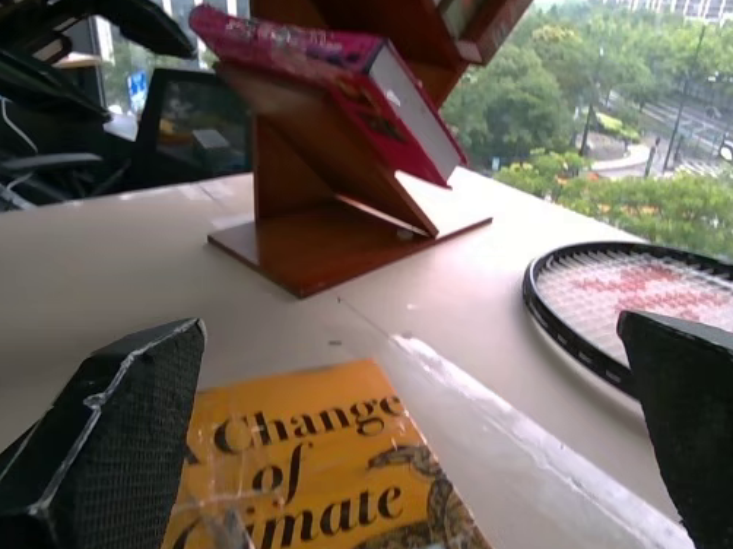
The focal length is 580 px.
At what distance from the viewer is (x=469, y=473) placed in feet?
1.04

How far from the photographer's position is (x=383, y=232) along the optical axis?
0.59 meters

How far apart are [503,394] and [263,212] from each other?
1.117 feet

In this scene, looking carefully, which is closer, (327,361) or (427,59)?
(327,361)

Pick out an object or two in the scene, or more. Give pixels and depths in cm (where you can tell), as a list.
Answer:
- pink book [338, 73]: 37.9 cm
- wooden bookshelf [338, 232]

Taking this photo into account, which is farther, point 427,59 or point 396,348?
point 427,59

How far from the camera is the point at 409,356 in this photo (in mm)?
409

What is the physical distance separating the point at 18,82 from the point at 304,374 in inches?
9.13

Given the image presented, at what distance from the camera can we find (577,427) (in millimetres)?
348

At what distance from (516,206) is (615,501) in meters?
0.43

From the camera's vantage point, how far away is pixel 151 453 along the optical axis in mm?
77

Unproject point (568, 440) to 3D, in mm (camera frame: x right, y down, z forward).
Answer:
(119, 97, 338)

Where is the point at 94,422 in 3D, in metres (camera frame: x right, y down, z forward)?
(-0.031, 0.017, 0.065)

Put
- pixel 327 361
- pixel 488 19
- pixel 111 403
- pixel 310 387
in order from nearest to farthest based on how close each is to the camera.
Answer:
pixel 111 403
pixel 310 387
pixel 327 361
pixel 488 19

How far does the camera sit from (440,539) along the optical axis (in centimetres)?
25.3

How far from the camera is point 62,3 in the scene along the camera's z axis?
1.104 feet

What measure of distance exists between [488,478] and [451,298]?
193mm

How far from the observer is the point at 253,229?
1.917ft
